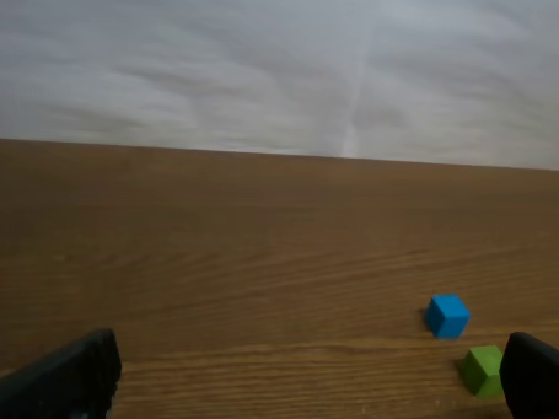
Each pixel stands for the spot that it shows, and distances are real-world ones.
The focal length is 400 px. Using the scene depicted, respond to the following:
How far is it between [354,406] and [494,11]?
1.995 feet

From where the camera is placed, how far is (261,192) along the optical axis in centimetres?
54.5

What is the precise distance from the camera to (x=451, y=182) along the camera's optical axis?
0.663 meters

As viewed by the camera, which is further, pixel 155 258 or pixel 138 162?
pixel 138 162

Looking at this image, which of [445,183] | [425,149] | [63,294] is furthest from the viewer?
[425,149]

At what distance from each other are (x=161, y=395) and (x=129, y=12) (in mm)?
460

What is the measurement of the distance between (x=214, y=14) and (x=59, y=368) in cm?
54.0

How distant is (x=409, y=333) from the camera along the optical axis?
35.2cm

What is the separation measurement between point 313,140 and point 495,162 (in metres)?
0.378

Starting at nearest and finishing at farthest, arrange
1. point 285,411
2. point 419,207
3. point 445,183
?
point 285,411, point 419,207, point 445,183

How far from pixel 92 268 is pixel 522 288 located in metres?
0.451

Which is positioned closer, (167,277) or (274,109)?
(167,277)

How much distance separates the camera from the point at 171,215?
0.469 metres

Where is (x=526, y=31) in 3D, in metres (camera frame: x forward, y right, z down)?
(0.614, 0.400, -0.289)

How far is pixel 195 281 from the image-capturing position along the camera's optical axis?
379 mm

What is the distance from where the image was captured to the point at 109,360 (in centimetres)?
9.9

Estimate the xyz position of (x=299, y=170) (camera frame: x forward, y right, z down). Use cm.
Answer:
(62.0, 3.2, -6.1)

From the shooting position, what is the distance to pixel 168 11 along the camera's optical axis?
0.524m

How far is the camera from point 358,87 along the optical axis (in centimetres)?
62.3

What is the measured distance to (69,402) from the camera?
85 mm

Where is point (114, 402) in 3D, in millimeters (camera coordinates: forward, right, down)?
(271, -109, 128)

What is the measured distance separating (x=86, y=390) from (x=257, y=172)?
0.512 m

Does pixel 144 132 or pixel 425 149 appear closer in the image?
pixel 144 132
